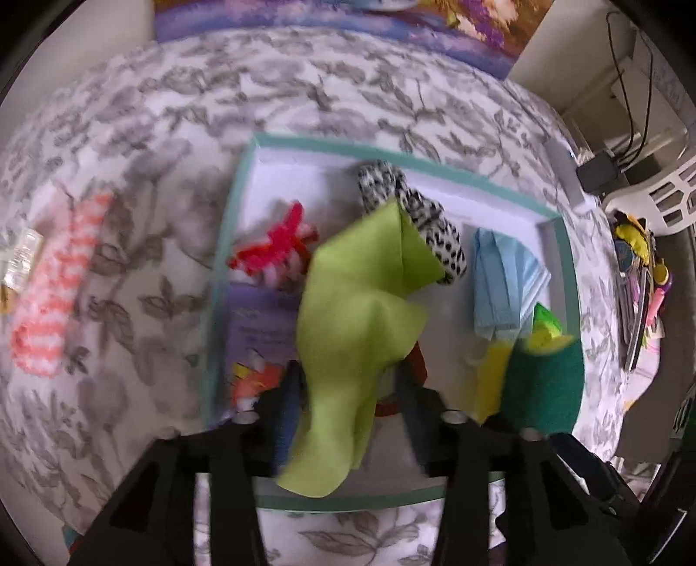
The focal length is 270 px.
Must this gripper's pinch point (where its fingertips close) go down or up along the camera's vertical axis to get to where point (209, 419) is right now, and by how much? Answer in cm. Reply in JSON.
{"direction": "down", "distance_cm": 2.9}

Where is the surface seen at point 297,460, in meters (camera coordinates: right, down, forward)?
(-0.023, 0.077, 0.109)

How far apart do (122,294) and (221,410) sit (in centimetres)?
11.4

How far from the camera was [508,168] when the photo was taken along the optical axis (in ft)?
0.767

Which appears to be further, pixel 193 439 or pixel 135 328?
pixel 135 328

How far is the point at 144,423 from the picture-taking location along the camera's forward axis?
0.425 feet

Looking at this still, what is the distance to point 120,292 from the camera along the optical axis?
0.141 meters

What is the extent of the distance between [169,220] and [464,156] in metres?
0.269

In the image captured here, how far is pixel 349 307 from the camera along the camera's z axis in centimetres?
12.5

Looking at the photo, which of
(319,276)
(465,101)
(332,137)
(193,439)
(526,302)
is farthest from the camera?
(465,101)

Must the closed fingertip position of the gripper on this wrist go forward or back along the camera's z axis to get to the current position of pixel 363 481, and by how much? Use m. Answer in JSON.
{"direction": "forward", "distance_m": 0.020}

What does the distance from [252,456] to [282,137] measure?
178 millimetres

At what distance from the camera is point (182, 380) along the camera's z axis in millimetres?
143

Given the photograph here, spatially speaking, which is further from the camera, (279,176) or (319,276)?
(279,176)

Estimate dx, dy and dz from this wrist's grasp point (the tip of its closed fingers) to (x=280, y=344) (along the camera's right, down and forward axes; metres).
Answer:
(-0.036, -0.010, 0.012)

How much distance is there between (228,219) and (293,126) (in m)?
0.114

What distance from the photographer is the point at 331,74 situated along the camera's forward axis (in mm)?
209

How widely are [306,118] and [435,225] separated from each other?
5.99 inches

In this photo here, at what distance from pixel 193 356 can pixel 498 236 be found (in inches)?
9.07

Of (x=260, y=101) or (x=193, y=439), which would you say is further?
(x=260, y=101)

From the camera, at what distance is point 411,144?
0.209 m

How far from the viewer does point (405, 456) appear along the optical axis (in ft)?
0.522

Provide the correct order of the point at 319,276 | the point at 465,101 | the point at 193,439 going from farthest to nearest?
the point at 465,101 > the point at 319,276 > the point at 193,439

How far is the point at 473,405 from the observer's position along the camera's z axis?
17.3 centimetres

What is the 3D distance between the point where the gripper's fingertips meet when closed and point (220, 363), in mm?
69

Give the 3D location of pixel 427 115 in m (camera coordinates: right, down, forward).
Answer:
(0.085, -0.193, 0.222)

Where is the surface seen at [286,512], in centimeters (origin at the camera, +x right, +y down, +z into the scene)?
(-4.2, 14.7, 13.8)
